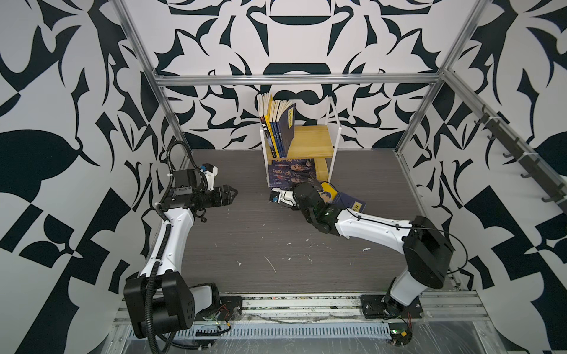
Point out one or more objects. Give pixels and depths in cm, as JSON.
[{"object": "blue book", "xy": [278, 112], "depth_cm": 82.0}, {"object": "large yellow book", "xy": [267, 116], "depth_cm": 78.5}, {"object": "black standing book on shelf", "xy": [262, 109], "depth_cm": 79.2}]
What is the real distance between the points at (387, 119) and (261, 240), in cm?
86.2
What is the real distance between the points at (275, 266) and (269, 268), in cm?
2.7
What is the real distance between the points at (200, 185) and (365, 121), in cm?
87.0
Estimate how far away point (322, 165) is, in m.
1.13
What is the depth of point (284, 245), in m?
0.90
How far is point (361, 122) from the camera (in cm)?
115.9
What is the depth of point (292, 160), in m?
1.11
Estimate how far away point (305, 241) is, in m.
0.91
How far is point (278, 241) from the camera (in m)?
0.91
